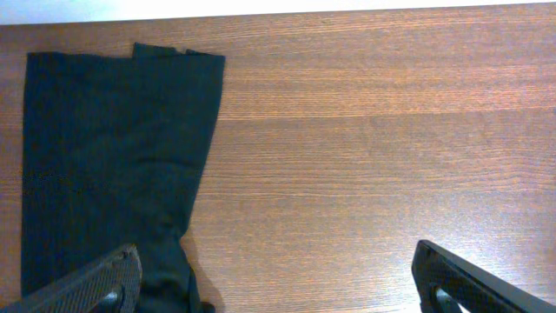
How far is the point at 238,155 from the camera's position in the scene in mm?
369

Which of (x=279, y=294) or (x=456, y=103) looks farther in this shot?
(x=456, y=103)

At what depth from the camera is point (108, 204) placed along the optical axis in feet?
1.168

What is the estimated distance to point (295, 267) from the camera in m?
0.353

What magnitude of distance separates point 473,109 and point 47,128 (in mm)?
565

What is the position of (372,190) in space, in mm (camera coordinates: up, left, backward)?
(-44, -120, -363)

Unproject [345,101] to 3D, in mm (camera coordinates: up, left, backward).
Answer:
(74, -88, -375)

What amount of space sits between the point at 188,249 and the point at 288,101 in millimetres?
231

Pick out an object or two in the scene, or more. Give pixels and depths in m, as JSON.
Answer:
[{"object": "black garment", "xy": [105, 156], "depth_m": 0.363}]

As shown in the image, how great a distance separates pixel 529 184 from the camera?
1.188 ft

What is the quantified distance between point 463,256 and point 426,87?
0.223 m

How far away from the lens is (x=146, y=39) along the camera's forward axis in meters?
0.387

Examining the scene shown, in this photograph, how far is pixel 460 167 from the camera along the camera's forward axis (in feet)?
1.198

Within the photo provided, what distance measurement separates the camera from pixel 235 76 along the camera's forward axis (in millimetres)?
380

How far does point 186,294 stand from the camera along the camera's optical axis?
339 mm

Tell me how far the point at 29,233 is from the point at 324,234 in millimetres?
374
